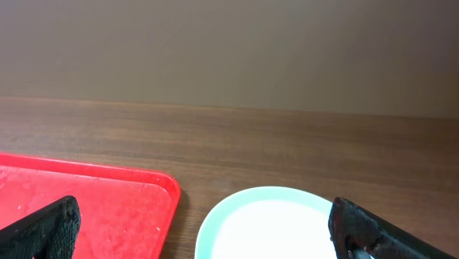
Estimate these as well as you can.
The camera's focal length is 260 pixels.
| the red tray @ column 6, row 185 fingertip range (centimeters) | 41 |
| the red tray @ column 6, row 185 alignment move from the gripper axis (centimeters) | 29 left, then 18 down |
